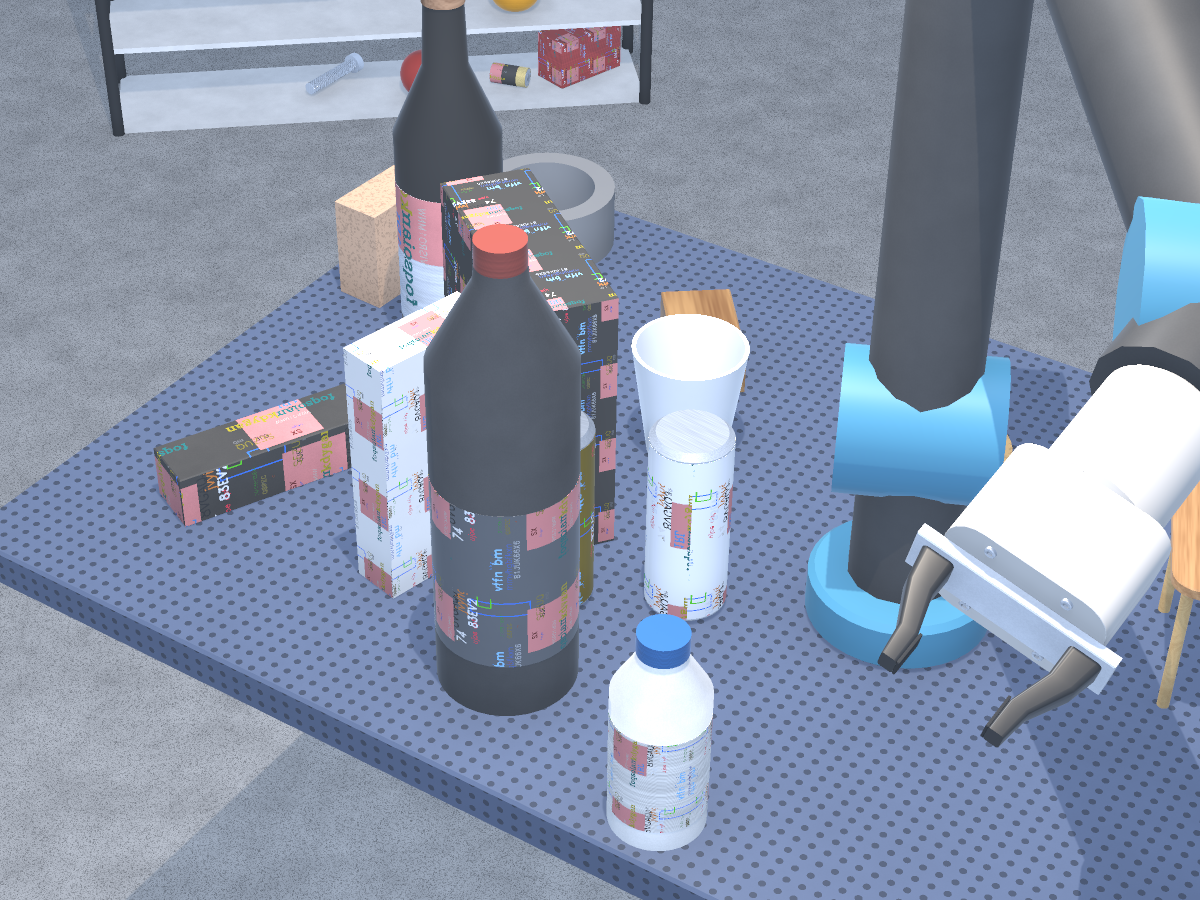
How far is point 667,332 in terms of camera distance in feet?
5.044

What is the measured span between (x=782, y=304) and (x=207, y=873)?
969mm

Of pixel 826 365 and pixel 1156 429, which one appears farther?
pixel 826 365

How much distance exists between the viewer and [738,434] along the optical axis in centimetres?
157.0

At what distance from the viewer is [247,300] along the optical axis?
10.297ft

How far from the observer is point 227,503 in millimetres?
1488

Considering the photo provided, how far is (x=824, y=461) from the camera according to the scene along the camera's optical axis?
154.6 centimetres

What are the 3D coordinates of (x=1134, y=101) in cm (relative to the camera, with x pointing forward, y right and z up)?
(96.1, 23.2, 15.1)

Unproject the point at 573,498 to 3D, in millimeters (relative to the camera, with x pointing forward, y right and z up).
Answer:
(1271, -15, -28)

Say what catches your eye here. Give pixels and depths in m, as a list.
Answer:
- cup (688, 358): 1.551 m

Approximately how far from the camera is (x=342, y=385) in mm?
1543

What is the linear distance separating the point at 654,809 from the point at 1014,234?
221.5cm

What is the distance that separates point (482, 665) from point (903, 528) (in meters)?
0.267

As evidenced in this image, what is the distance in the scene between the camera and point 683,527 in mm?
1359

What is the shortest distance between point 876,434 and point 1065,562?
1.532 ft

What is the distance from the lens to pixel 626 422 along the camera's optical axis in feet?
5.181

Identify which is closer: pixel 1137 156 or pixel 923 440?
pixel 1137 156

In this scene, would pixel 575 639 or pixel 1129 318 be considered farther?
pixel 575 639
